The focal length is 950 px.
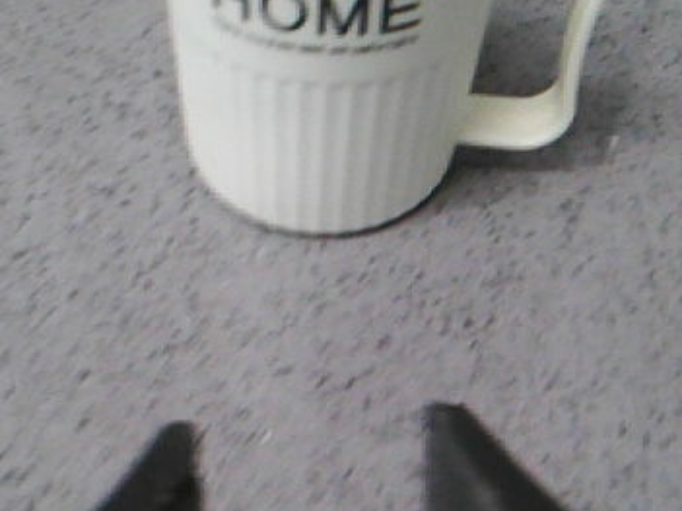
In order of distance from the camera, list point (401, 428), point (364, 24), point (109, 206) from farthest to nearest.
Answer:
point (109, 206) > point (401, 428) > point (364, 24)

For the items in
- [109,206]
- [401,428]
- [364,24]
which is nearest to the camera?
[364,24]

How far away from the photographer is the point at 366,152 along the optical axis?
0.23m

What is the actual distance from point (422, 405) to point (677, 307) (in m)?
0.07

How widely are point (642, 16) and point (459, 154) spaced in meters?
0.09

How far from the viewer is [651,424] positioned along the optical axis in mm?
221

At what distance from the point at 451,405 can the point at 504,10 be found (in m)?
0.15

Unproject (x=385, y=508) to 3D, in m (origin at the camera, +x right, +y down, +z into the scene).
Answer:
(0.009, 0.053, 0.204)

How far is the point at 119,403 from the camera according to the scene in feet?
0.71

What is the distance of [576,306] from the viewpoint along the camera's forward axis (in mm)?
240

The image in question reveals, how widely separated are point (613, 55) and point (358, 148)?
11.8cm

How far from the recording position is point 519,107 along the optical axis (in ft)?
0.87

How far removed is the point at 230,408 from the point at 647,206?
0.13 metres

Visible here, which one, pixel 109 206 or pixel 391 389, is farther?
pixel 109 206

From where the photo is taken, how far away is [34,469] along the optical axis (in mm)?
205

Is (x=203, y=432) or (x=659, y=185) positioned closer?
(x=203, y=432)

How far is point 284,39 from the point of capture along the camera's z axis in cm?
19.7

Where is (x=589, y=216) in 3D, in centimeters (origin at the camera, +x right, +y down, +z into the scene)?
(6.7, -1.0, 25.9)

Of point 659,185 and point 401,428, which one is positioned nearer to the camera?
point 401,428

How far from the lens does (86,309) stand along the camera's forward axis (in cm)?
23.1

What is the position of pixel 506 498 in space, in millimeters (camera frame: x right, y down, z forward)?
(15, 23, 92)

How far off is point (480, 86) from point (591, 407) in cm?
11.0

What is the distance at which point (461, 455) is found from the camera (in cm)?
10.4
